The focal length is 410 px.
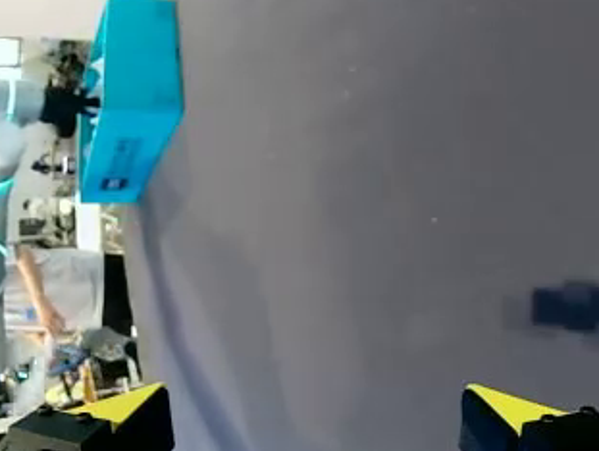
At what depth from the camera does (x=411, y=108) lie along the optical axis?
0.272 meters

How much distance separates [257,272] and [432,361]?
23.8 centimetres

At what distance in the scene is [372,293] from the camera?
30.8 centimetres

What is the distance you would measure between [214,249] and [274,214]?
159 mm

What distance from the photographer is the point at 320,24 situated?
34.8cm

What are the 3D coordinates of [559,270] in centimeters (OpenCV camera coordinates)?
(14.3, 2.4, 19.0)

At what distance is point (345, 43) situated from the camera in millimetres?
322

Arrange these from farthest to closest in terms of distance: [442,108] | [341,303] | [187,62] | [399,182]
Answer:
[187,62]
[341,303]
[399,182]
[442,108]

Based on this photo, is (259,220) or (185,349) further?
(185,349)

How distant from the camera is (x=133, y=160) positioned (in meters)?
0.725

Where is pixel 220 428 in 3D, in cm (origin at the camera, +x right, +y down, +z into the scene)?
(-12.8, 32.0, 57.6)

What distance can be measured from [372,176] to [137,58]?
515mm

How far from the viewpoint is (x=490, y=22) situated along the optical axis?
0.703 ft

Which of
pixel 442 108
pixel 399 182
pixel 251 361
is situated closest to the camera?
pixel 442 108

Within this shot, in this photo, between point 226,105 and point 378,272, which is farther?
point 226,105

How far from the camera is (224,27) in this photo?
512 mm

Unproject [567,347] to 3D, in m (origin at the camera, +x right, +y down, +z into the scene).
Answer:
(0.150, 0.067, 0.184)

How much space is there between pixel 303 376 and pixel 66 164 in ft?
24.454

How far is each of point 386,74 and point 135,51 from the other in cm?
51.4

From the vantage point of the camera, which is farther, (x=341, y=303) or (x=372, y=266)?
(x=341, y=303)

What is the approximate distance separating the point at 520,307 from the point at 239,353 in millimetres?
374

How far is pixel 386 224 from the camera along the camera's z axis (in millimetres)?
296

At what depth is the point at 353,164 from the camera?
0.322 meters
